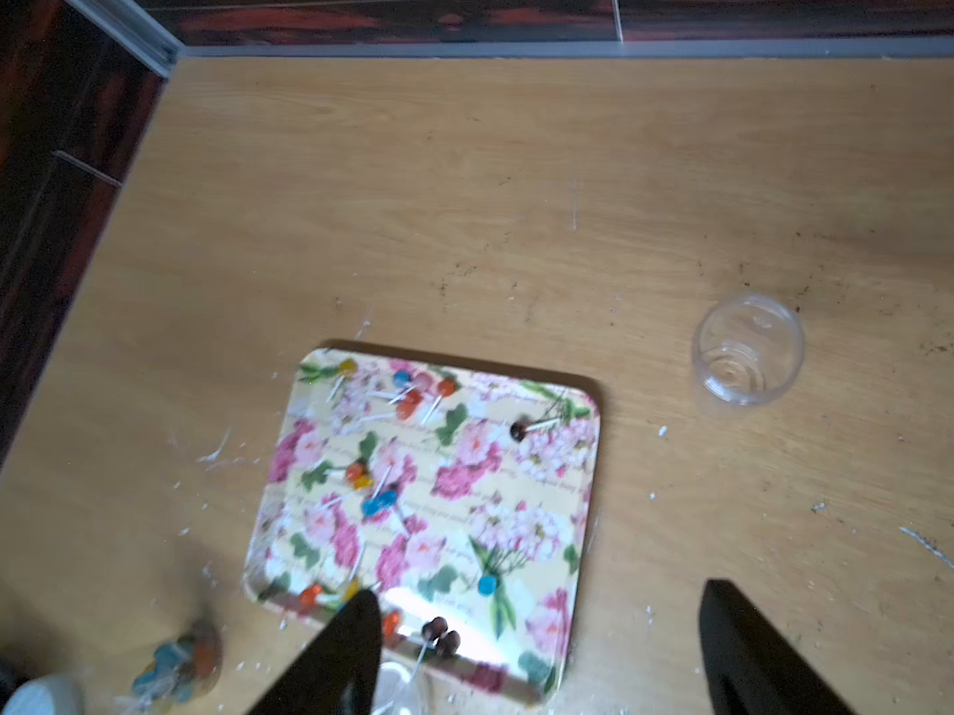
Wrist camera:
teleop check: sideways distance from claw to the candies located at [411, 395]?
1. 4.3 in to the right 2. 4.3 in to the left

2.

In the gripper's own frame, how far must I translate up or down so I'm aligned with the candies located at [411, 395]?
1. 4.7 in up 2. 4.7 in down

2.

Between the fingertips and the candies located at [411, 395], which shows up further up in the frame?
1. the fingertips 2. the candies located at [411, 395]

2.

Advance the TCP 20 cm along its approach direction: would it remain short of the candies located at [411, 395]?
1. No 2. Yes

2.

